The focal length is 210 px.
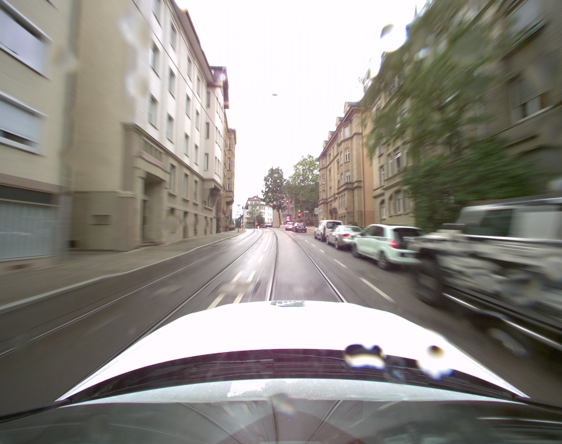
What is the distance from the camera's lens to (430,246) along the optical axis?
401 cm

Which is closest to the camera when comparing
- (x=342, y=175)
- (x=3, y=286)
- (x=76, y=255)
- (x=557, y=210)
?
(x=557, y=210)

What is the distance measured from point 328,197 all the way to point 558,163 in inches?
1361

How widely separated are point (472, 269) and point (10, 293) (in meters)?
8.56

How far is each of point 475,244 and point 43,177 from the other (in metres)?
11.7

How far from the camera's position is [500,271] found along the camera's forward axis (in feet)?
9.10

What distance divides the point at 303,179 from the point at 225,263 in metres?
66.1

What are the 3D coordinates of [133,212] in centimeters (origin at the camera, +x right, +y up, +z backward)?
(-786, 43, -1094)

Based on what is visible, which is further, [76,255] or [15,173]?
[76,255]

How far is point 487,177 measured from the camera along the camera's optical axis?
720cm

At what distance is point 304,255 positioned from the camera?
30.5 ft

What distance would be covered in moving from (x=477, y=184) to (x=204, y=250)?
1215cm

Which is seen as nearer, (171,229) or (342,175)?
(171,229)

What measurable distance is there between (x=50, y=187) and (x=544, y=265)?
12.0m

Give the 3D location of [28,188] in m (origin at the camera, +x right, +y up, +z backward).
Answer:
(-8.05, 1.00, -6.59)

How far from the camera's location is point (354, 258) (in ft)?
29.7

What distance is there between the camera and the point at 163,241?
13.6m

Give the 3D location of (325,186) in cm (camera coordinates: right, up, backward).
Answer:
(842, 698, -4367)

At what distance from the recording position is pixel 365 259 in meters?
8.67

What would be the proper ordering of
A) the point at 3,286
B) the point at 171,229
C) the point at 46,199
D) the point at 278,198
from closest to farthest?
the point at 3,286 < the point at 46,199 < the point at 171,229 < the point at 278,198

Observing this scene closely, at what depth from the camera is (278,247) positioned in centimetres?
1231

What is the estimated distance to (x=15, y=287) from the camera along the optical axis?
4.80m

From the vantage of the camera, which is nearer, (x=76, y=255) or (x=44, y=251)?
(x=44, y=251)
